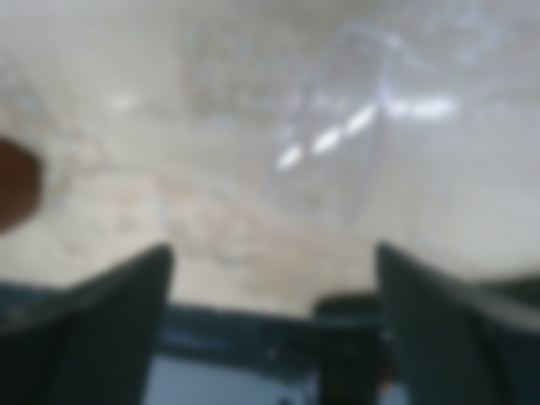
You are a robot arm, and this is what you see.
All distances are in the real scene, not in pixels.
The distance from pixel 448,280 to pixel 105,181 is 311 mm.
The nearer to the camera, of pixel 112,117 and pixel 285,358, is pixel 112,117.
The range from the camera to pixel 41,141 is 323 mm.
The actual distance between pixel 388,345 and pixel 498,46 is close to 288 mm.
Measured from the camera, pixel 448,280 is 101 mm away.
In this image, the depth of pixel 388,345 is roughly 371 mm.
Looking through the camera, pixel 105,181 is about 335 mm away.
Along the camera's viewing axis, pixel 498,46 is 206 mm out.
